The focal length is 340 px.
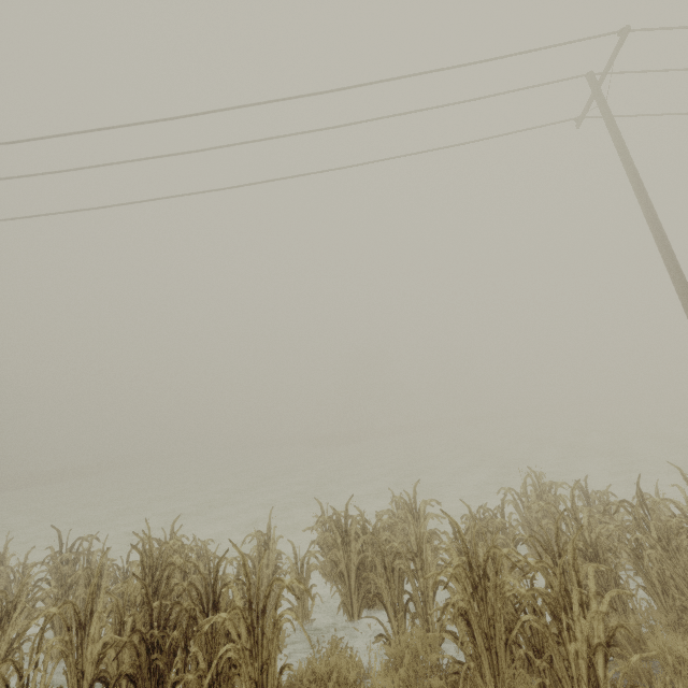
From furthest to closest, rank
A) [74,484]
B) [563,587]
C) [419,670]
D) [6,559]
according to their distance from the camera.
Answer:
[74,484], [6,559], [419,670], [563,587]

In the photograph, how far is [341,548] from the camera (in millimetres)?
5922

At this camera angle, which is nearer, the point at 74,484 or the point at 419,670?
the point at 419,670

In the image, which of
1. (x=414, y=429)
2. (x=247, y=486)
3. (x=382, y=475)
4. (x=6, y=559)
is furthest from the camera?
(x=414, y=429)

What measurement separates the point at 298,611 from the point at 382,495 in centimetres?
1147

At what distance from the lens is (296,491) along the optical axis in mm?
20750

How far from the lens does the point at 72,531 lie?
17.4 metres

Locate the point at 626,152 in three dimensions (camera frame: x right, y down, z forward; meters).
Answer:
(7.73, -5.26, 9.42)

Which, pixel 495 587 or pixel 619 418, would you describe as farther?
pixel 619 418

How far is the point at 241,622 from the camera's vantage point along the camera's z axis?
122 inches

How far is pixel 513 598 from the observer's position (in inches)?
145

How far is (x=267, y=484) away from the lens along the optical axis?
82.8ft

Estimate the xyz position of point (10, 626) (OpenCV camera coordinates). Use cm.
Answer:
(-412, 349, 425)

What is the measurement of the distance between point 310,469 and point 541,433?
25.7 metres

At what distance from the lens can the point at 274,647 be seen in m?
3.00

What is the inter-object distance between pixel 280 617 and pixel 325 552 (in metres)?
4.58

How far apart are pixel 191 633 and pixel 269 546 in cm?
359

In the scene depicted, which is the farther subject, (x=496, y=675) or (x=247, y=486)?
(x=247, y=486)
